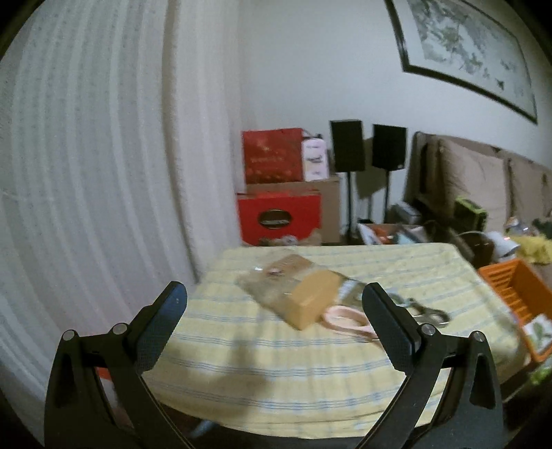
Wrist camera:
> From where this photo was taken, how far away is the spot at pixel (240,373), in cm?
around 20.8 centimeters
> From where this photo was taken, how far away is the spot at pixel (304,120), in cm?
around 102.3 centimeters
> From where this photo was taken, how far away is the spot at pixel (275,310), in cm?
around 30.2 centimeters
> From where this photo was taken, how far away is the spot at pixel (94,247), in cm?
around 30.3 centimeters
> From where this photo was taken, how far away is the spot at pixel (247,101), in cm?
around 94.9 centimeters
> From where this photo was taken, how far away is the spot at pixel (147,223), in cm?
around 39.2 centimeters
